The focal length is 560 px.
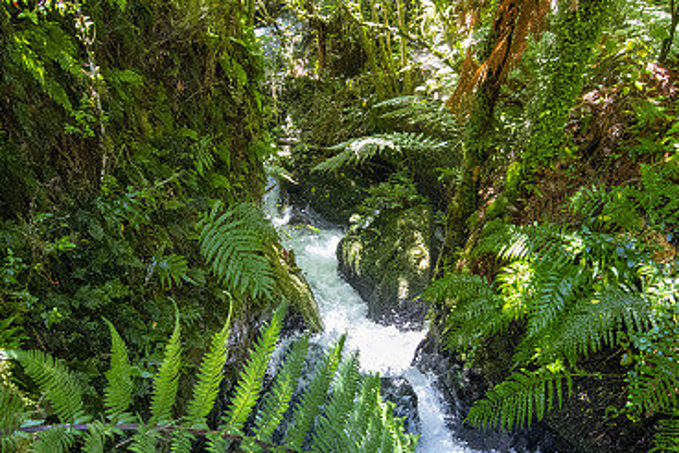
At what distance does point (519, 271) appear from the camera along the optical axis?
287 cm

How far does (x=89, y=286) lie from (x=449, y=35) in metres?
3.30

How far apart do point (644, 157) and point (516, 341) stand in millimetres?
1291

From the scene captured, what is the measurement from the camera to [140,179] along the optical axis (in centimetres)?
282

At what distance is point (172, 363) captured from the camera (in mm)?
1630

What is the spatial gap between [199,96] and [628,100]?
8.20ft

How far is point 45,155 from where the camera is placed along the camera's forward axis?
2.49m

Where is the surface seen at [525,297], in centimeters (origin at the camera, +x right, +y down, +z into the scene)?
(94, 38, 275)

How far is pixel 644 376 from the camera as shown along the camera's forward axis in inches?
96.5

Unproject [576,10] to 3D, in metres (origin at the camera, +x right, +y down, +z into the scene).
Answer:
(1.24, -1.09, 3.04)

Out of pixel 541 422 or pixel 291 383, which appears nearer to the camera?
pixel 291 383

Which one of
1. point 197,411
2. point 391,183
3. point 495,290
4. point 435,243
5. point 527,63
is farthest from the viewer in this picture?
point 391,183

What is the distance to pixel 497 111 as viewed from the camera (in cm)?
366

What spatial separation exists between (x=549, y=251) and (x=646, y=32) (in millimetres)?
1774

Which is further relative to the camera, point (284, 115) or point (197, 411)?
point (284, 115)

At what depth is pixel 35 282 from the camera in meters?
2.36

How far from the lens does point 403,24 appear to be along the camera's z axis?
5.87m

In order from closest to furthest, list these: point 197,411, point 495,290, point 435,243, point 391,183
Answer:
point 197,411
point 495,290
point 435,243
point 391,183

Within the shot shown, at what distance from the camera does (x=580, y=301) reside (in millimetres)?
2612

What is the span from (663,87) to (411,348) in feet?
8.17

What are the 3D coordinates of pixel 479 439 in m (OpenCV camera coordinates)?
(0.93, 1.42, 3.47)

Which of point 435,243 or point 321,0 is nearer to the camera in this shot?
point 435,243

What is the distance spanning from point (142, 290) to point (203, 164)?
2.67ft
